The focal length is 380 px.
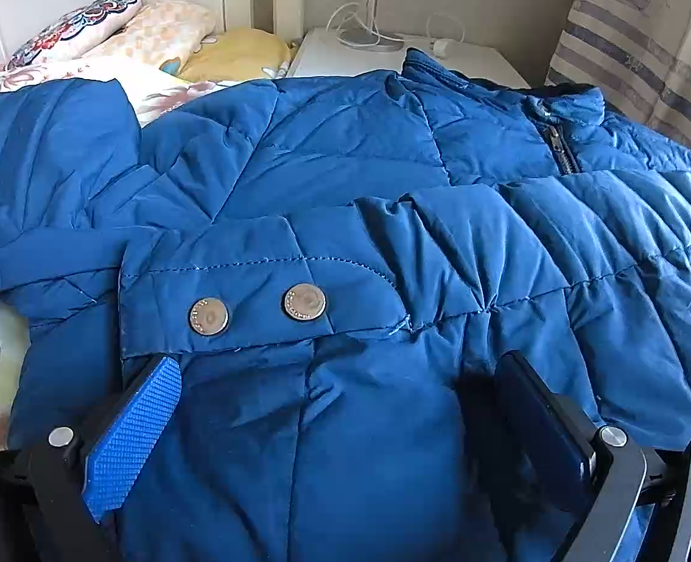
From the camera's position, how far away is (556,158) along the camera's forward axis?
7.91 inches

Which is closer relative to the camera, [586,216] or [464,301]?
[464,301]

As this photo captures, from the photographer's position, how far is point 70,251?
11.5 centimetres

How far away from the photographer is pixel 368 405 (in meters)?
0.10

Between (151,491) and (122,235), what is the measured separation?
0.09 metres

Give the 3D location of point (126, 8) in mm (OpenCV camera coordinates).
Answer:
(-488, -598, 566)

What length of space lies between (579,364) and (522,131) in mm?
168

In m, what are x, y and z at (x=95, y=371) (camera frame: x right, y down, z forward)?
(-0.080, 0.031, 0.100)

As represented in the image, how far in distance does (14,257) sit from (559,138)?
1.009 ft

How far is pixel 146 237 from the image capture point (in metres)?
0.13

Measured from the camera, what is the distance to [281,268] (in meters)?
0.12

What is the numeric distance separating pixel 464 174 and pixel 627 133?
19.8 centimetres

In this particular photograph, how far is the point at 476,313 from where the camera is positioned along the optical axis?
0.12 m

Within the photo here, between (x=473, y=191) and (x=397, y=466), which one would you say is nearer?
(x=397, y=466)

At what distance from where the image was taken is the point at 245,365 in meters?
0.11

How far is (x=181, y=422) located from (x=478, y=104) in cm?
25.2

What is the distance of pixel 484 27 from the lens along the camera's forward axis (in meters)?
0.76

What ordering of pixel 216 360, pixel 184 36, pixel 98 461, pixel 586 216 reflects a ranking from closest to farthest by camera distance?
pixel 98 461
pixel 216 360
pixel 586 216
pixel 184 36

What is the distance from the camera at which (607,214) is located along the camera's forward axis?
0.495 feet

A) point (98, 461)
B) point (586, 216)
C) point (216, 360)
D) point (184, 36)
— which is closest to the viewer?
point (98, 461)

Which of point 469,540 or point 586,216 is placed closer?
point 469,540

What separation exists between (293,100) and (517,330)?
0.597 ft

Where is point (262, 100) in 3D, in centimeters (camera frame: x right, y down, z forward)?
(-5.0, -11.0, 20.7)
